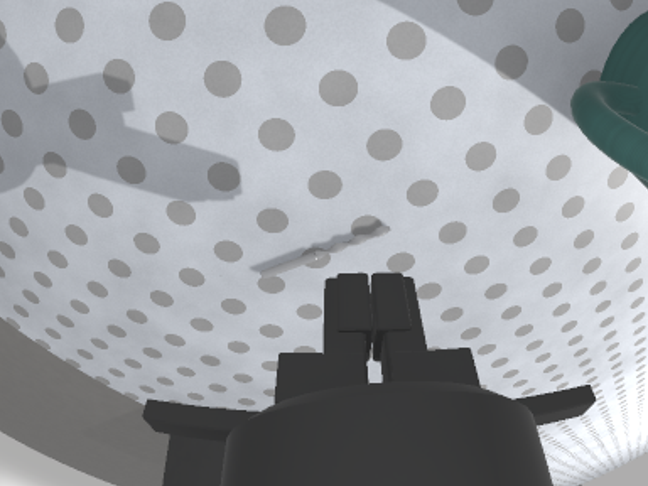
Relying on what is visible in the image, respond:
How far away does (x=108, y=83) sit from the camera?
10.8 cm

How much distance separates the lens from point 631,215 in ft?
0.490

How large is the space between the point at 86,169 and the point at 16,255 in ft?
0.277

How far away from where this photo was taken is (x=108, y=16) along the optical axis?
0.093m

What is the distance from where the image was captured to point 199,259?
16.0 centimetres

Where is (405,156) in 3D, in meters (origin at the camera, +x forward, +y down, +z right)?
(0.129, -0.029, 0.028)

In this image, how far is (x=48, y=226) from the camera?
148 mm

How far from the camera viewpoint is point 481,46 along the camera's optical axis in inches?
4.01

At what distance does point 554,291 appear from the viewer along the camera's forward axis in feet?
0.601

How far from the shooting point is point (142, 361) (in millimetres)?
221

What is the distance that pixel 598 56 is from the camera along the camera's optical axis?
10.0 centimetres

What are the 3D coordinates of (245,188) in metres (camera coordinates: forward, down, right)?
(0.137, -0.019, -0.028)

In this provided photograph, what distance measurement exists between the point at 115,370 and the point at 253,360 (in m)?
0.104

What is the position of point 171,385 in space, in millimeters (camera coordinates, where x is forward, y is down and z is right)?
(240, 97, -103)
